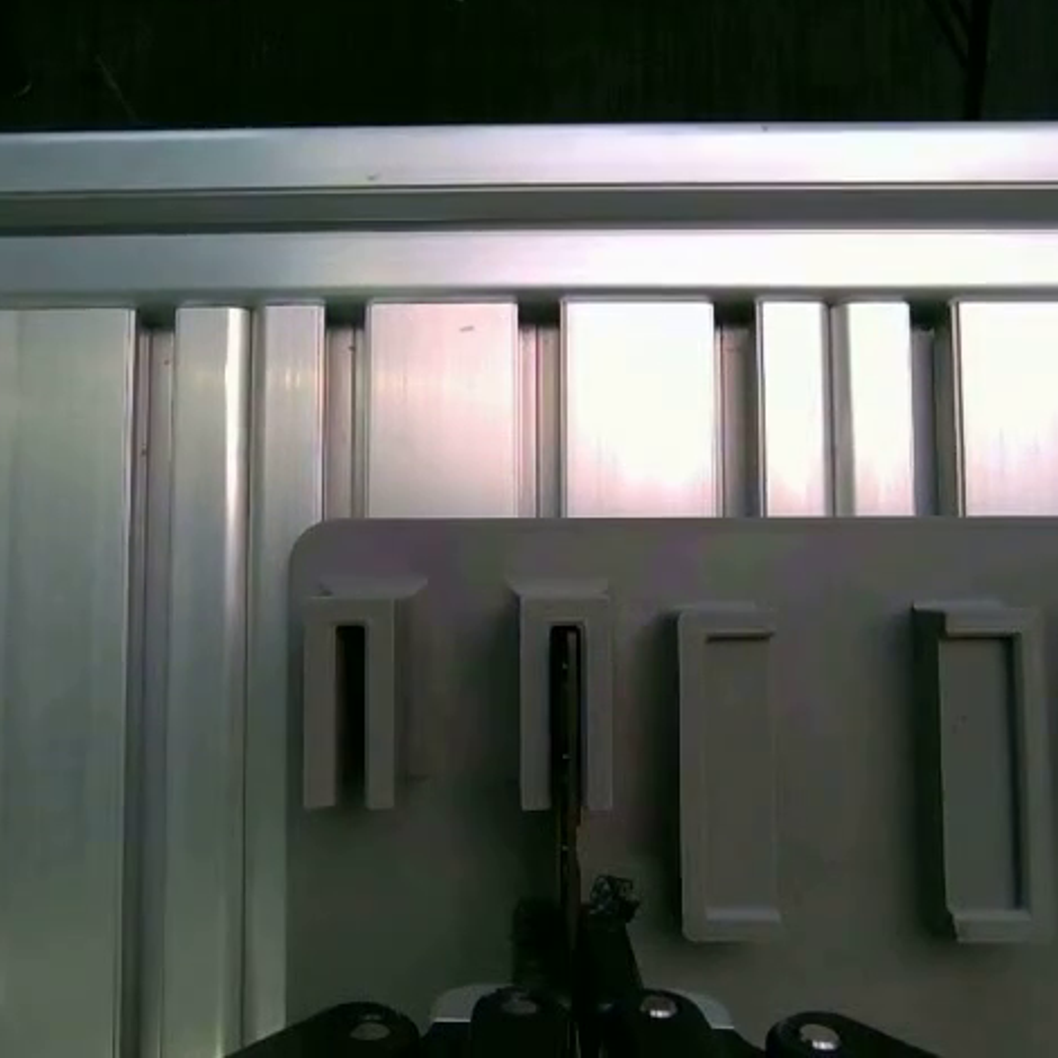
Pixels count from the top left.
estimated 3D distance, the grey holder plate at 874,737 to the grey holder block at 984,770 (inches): 0.7
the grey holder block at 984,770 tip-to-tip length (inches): 2.4
